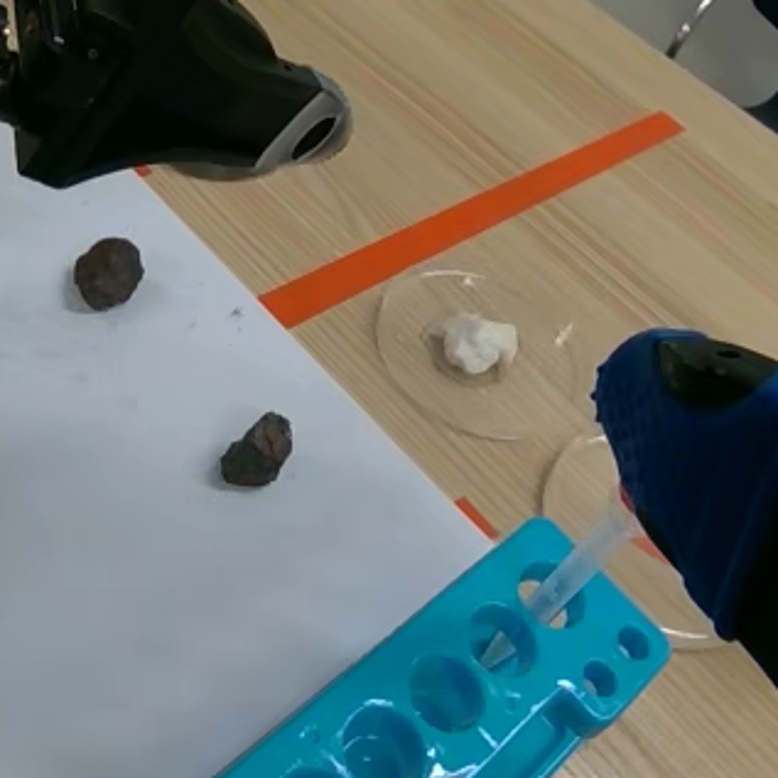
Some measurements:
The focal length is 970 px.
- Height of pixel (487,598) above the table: 71 mm
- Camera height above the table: 287 mm
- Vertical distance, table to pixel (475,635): 64 mm
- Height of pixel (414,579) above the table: 0 mm
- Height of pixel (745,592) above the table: 213 mm
